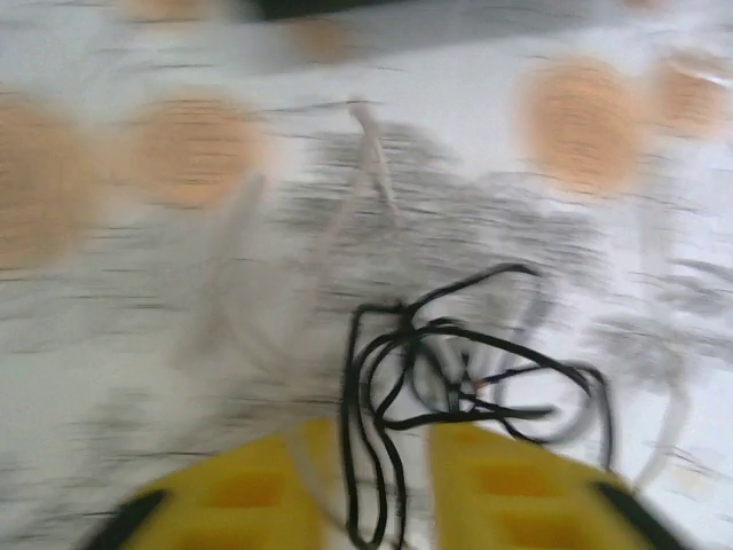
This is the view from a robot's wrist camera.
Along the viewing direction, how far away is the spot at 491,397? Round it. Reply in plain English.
As far as I can tell, the spot at 491,397 is 11cm from the camera.
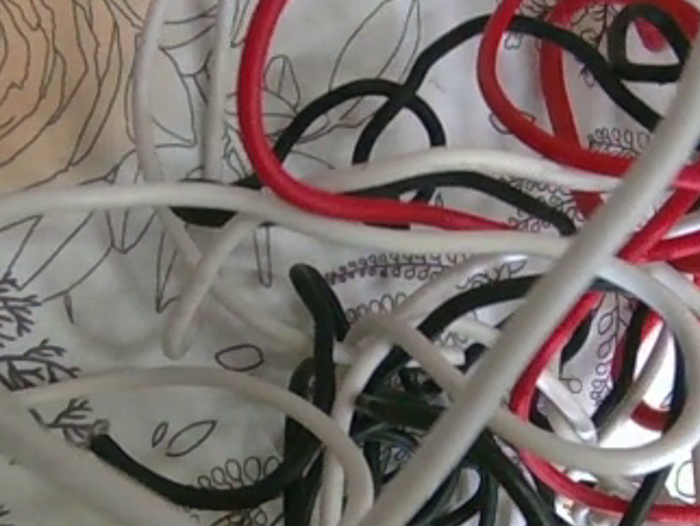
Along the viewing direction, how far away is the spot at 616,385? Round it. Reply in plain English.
As far as I can tell, the spot at 616,385 is 11cm from the camera.
